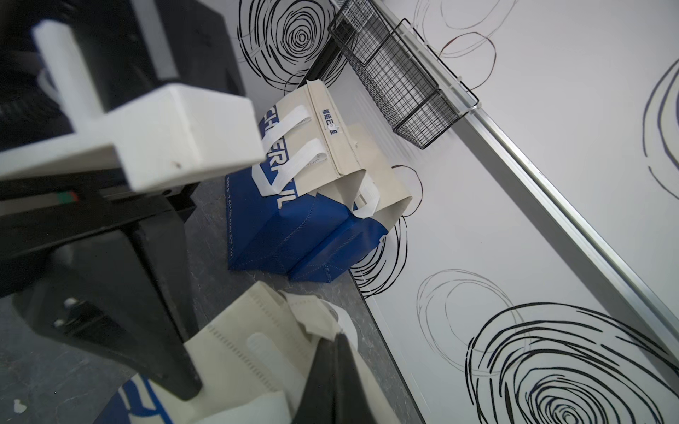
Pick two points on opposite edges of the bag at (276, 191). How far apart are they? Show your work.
Real size ≈ 25.8 cm
Edge pixels: (227, 235), (346, 131)
Size in pixels = √((346 − 227)² + (235 − 131)²) = 158 px
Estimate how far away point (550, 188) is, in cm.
38.6
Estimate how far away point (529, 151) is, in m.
0.432
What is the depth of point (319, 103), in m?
0.365
